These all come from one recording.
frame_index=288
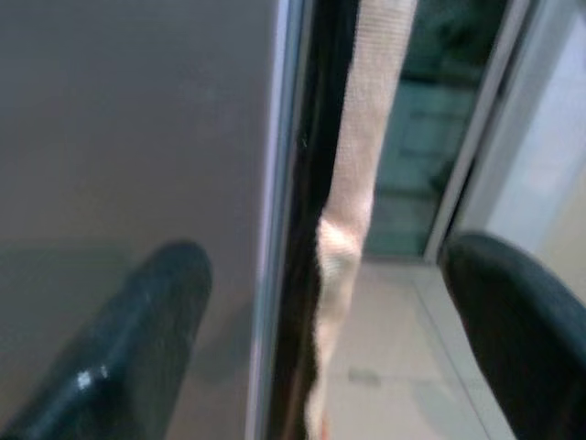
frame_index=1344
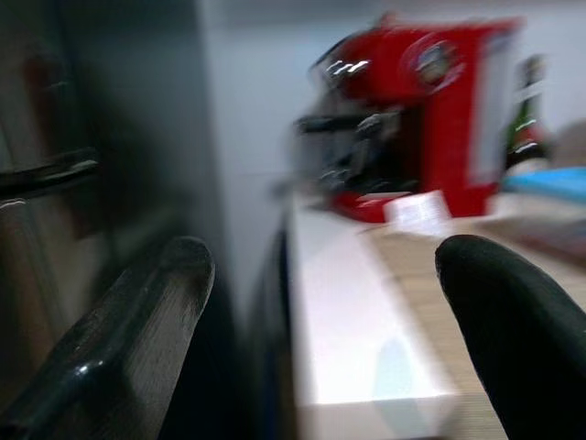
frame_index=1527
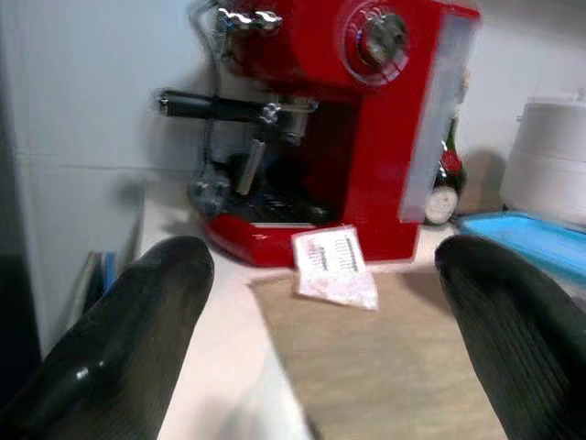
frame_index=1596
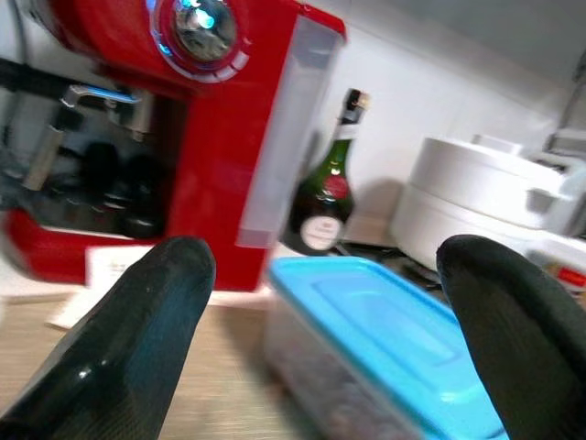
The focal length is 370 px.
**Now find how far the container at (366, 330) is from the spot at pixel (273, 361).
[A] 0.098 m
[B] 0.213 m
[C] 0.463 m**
[A]

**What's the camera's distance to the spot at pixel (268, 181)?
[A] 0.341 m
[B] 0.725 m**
[A]

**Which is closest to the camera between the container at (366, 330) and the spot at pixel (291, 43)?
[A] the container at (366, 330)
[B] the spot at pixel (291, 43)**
[A]

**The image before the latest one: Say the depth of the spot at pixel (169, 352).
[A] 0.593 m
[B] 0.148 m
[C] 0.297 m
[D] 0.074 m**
[D]

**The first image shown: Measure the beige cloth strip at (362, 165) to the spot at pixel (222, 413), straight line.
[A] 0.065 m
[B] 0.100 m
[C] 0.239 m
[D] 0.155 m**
[D]

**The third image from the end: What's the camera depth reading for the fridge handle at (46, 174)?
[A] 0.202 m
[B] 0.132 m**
[A]

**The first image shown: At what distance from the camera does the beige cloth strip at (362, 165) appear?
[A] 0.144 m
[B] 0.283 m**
[A]

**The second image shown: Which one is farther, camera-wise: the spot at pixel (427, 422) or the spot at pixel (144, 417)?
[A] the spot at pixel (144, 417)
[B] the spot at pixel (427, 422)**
[B]

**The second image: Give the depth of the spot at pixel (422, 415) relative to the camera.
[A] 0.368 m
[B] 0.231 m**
[B]

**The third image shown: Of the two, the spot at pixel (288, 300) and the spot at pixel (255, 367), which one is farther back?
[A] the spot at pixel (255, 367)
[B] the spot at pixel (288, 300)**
[B]

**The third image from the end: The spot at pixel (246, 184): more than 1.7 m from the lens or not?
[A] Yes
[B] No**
[B]

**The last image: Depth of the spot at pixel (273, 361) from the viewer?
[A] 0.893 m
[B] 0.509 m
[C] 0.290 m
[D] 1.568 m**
[C]

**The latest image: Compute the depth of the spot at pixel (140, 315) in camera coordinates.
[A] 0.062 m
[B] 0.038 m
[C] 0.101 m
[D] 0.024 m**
[A]

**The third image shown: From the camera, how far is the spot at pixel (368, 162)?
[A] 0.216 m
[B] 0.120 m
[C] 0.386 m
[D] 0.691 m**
[C]

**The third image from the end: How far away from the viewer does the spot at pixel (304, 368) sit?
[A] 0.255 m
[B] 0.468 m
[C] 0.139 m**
[A]

